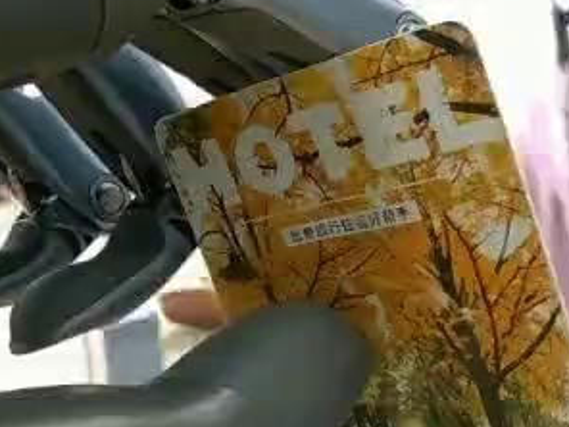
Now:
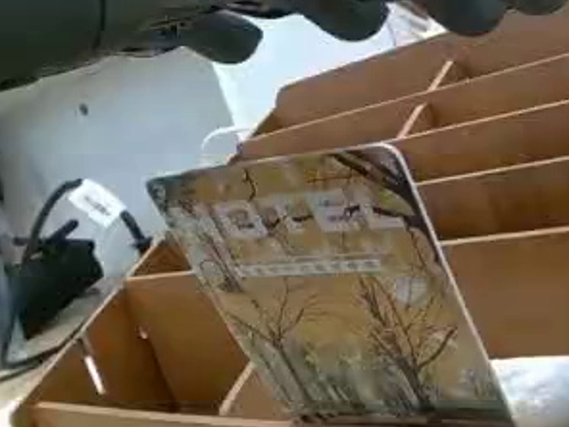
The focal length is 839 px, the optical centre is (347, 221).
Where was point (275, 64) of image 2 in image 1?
out of view
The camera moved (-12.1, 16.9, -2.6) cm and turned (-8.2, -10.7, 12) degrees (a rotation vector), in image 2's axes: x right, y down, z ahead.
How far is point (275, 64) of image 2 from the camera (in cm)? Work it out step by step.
In image 1: out of view, so can't triangulate
Depth ≈ 58.4 cm
